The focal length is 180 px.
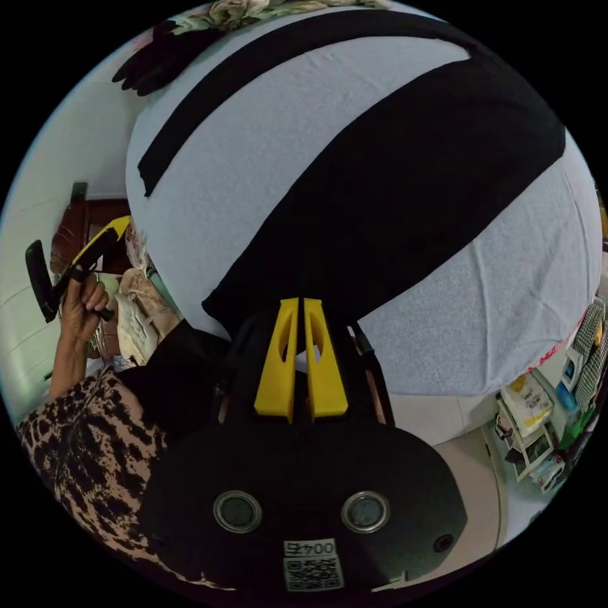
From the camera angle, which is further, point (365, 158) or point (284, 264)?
point (284, 264)

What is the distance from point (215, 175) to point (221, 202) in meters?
0.063

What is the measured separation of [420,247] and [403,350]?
0.514ft

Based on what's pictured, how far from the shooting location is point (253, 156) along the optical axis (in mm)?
224

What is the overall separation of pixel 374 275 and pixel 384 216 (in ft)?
0.264

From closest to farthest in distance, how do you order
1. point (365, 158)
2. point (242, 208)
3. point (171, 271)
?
point (365, 158) < point (242, 208) < point (171, 271)

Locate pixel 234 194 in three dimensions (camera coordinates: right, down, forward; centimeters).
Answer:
(-12.0, -20.0, 25.7)

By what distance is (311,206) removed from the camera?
228 millimetres

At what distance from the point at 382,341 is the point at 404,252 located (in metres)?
0.135

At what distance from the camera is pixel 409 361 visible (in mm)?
255

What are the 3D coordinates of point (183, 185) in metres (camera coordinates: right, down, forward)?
(-0.269, -0.277, 0.284)

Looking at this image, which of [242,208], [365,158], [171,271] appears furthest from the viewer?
[171,271]

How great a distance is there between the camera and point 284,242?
25.9 cm

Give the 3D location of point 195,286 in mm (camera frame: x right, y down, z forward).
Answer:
(-249, -55, 362)

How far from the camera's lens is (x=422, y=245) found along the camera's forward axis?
0.199 m

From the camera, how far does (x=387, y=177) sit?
18.0 centimetres

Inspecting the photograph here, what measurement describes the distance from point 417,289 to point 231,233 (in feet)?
1.023

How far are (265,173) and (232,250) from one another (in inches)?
5.60

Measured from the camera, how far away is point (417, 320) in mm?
233

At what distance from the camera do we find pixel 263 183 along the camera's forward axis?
237 mm

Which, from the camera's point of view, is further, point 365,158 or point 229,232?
point 229,232

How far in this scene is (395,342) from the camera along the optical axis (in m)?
0.254
